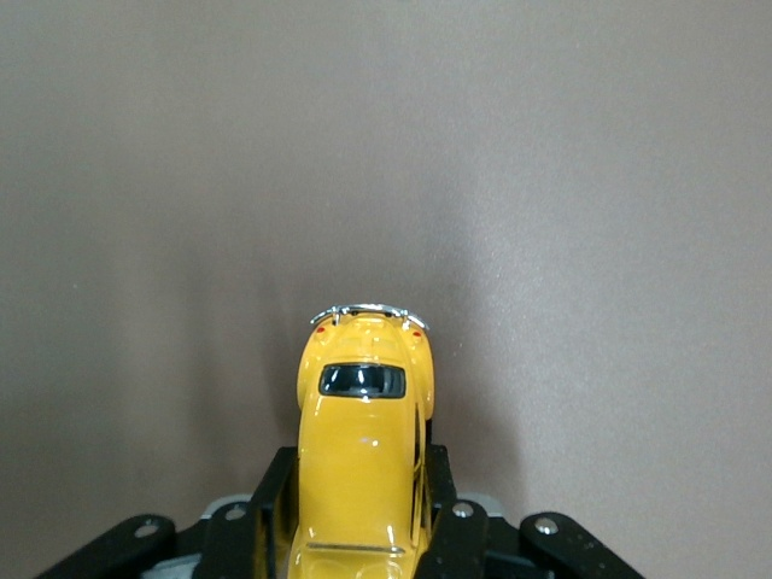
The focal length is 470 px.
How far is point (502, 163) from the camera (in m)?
0.167
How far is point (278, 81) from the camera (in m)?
0.174
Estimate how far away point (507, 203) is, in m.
0.167
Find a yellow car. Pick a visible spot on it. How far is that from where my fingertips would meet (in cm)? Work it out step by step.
Where the fingertips would meet: pixel (360, 471), depth ≈ 16.4 cm
Yellow car: pixel (366, 376), depth ≈ 13.3 cm
Ahead = object depth - fingertip depth = 13.3 - 16.4 = -3.1 cm
Right of the fingertips ≈ 0.4 cm
Down from the fingertips ≈ -3.9 cm
Distance = √(ahead² + right² + down²) = √((-3.1)² + 0.4² + (-3.9)²) = 5.0 cm
